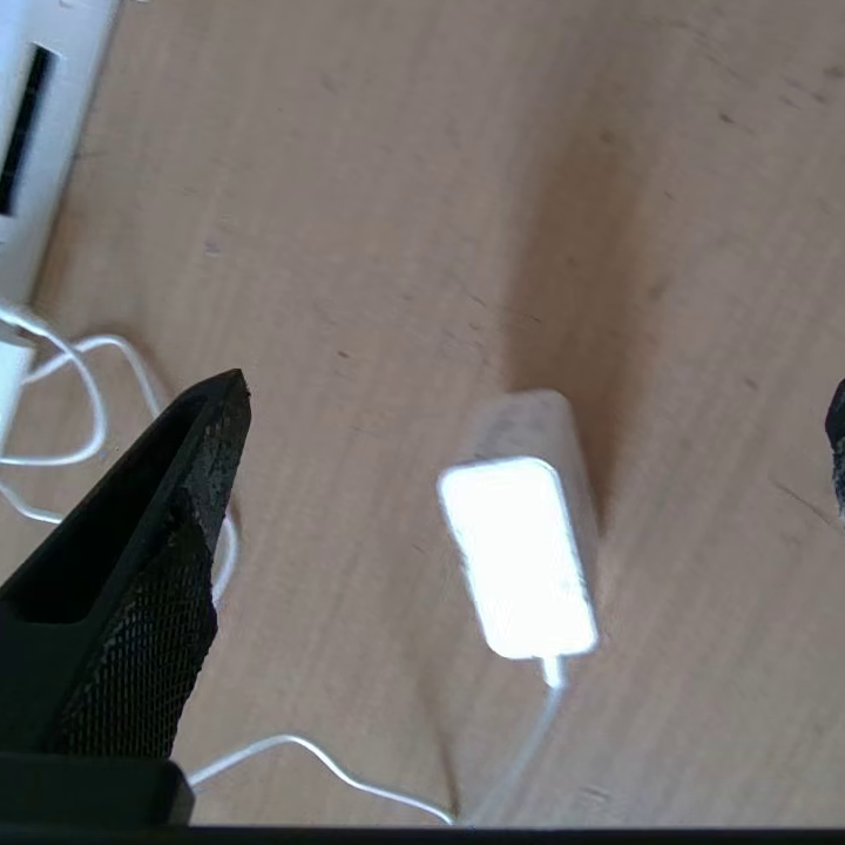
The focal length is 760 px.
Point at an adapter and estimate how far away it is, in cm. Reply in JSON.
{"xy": [514, 491], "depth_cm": 17.9}
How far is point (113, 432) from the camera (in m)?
0.279
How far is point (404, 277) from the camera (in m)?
0.247
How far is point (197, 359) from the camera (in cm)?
26.8
